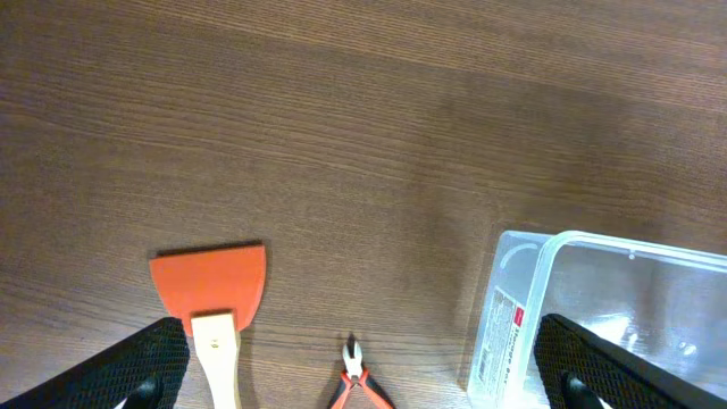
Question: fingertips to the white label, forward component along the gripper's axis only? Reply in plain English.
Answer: It's 14.6 cm.

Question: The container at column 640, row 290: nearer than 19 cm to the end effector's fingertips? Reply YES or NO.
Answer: NO.

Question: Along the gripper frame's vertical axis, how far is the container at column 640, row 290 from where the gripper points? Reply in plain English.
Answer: Move the gripper 15.1 cm down.

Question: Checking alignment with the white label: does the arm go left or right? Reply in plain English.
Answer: For the white label, it's right.

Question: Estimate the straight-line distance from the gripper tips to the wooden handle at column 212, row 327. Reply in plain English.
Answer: I estimate 25.7 cm.

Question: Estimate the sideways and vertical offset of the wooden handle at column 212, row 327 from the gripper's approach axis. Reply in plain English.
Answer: Shift 12.7 cm left and 15.5 cm down.

